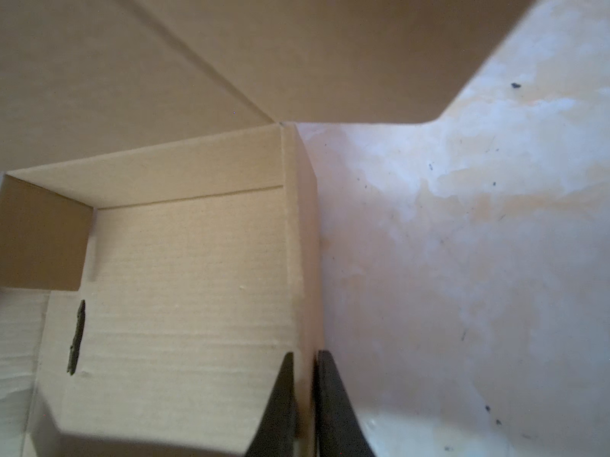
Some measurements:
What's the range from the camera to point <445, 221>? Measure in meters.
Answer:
Somewhere near 0.123 meters.
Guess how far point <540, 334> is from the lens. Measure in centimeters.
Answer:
Its depth is about 10.7 centimeters.
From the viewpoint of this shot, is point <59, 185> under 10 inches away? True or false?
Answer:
true
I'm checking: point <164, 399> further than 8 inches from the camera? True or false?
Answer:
false
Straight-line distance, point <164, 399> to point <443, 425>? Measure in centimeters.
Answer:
It comes to 13.4 centimeters.
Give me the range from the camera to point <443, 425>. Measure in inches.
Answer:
It's roughly 4.4 inches from the lens.
